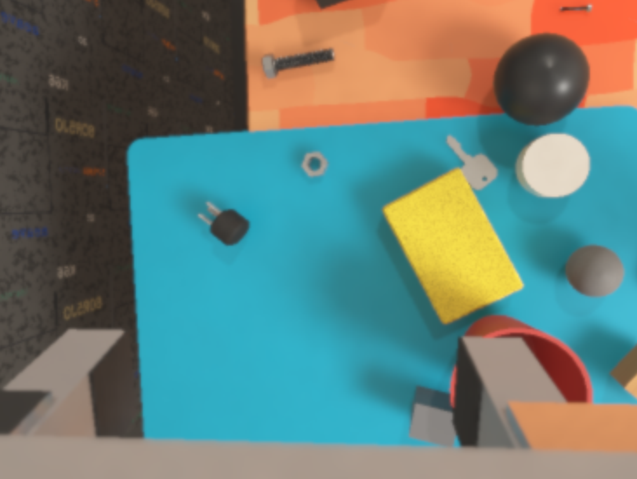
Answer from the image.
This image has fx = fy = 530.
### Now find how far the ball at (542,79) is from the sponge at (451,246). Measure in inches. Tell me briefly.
It's about 5.4 inches.

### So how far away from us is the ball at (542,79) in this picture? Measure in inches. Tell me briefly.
Looks like 14.3 inches.

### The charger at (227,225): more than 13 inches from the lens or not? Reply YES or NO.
YES

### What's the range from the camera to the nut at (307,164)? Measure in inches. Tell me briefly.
That's 18.0 inches.

